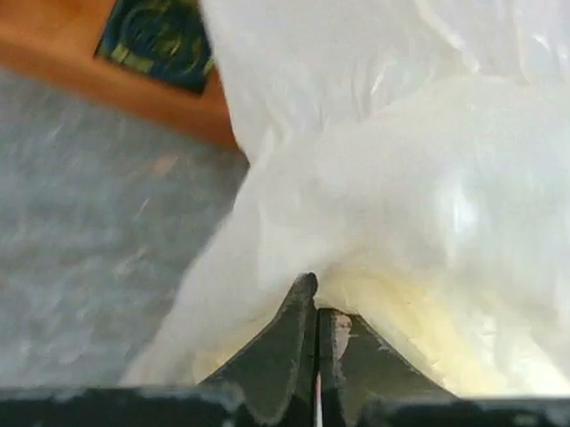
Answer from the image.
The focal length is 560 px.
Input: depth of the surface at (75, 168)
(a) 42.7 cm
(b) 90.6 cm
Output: (a) 42.7 cm
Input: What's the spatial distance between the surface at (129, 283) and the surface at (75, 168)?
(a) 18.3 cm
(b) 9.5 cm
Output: (b) 9.5 cm
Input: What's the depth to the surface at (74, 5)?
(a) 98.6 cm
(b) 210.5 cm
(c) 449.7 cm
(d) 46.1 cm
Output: (d) 46.1 cm
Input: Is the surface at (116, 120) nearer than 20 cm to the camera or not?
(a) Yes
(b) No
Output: (b) No
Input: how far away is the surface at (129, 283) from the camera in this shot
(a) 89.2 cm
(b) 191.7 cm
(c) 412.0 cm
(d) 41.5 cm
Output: (d) 41.5 cm
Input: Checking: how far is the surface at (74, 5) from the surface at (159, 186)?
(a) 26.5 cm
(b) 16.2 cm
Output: (b) 16.2 cm
